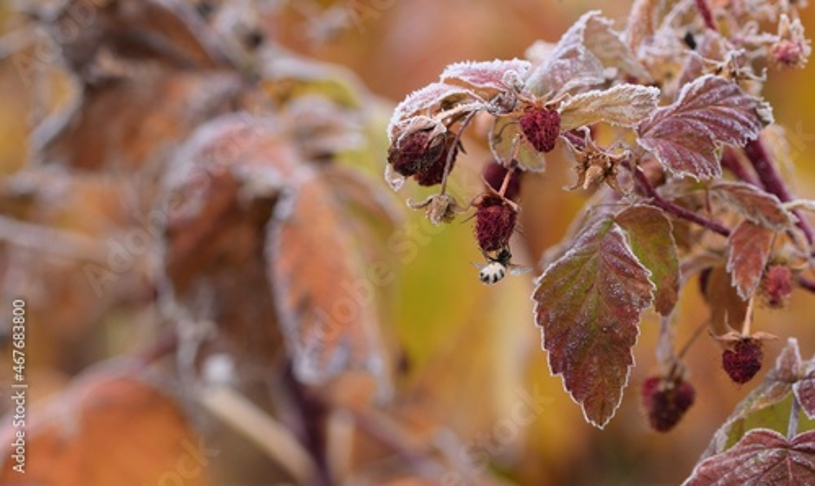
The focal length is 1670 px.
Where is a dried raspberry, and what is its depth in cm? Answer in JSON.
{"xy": [422, 157], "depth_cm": 44.8}
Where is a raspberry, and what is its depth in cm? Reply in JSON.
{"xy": [494, 222], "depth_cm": 45.3}
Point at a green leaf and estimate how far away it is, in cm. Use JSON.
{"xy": [594, 317], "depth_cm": 46.2}
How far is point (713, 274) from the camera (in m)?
0.528
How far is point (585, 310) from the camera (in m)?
0.463
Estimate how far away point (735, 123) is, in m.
0.474
